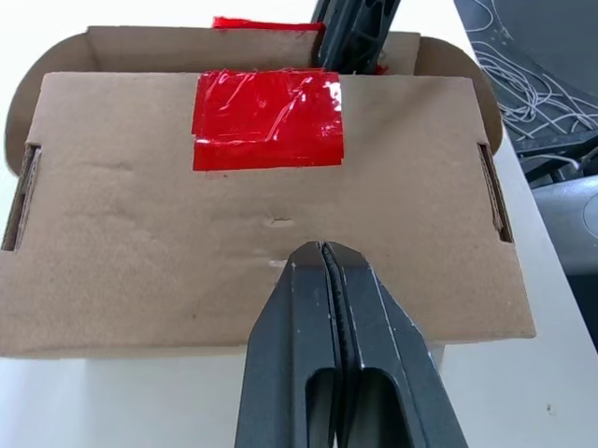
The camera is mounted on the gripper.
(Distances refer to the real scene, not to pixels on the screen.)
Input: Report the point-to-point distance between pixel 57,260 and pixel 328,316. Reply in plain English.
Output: About 7.8 centimeters, straight-line.
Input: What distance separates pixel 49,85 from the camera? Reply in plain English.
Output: It's 12.3 centimeters away.
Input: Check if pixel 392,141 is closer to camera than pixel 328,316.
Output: no
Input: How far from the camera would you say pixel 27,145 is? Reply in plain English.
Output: That's 11.5 centimeters.
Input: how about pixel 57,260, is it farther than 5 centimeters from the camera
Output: yes
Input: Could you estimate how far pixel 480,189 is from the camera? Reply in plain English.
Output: The depth is 11.3 centimeters.
